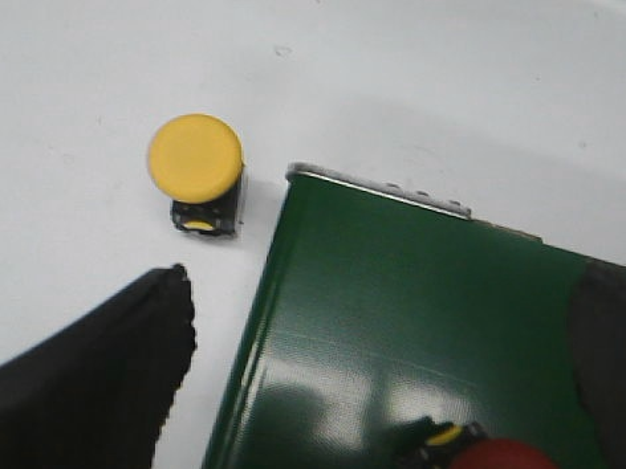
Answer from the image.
Any idea how wide the yellow button at (x=194, y=150) is in metres? Just the number.
0.037
what depth is the yellow button at (x=194, y=150) at
Answer in metres. Just the number.
0.271
